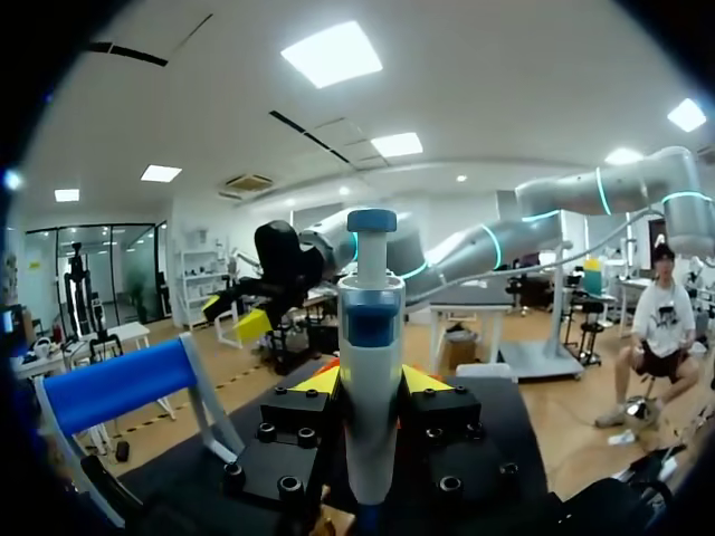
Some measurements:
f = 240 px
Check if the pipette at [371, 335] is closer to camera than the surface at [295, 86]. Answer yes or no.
Yes

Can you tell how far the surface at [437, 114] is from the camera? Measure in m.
About 2.011 m

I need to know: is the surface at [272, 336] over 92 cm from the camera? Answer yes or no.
Yes

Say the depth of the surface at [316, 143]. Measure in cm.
About 264.1 cm

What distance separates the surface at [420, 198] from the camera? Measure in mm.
About 5000 mm

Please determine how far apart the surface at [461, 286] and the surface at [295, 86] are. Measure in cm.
About 256.7 cm

